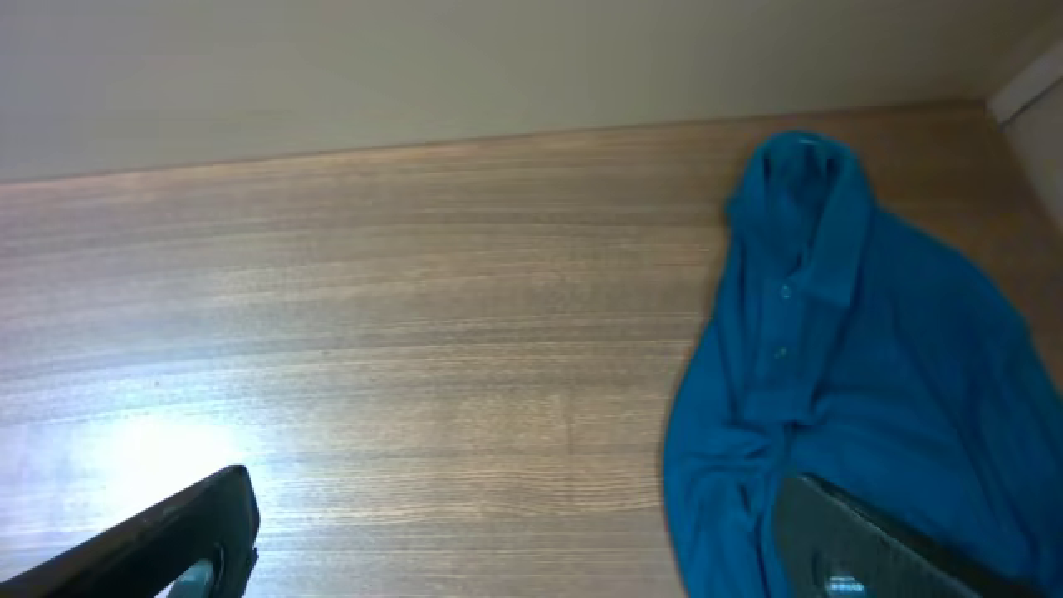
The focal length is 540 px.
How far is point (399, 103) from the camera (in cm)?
53.5
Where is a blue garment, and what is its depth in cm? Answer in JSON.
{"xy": [866, 382], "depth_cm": 44.4}
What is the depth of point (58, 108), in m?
0.507
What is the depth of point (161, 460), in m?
0.461
